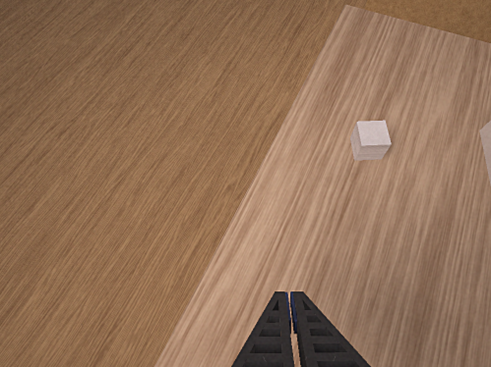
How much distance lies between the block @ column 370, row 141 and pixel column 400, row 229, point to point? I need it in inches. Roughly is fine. Approximately 3 inches
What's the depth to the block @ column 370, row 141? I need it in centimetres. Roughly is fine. Approximately 25 centimetres
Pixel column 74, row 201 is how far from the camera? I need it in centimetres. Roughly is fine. Approximately 98 centimetres
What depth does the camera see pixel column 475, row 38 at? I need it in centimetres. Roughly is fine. Approximately 62 centimetres
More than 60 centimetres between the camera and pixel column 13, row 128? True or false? True
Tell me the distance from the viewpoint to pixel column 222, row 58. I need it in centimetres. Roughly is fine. Approximately 121 centimetres
